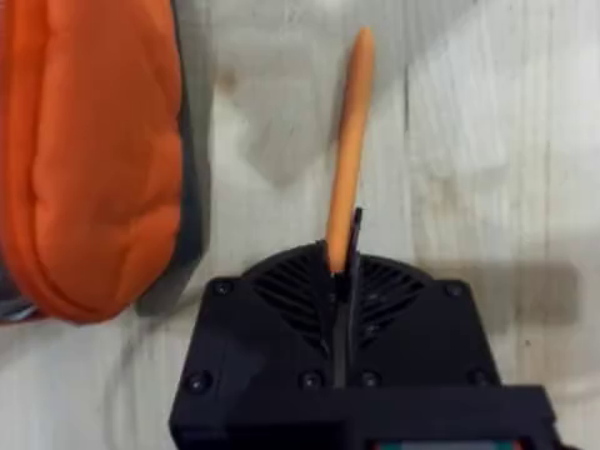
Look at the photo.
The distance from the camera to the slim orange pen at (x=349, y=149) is 8 in.
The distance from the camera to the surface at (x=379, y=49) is 8 in.
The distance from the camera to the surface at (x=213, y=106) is 9 in.
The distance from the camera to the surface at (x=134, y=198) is 7 in.
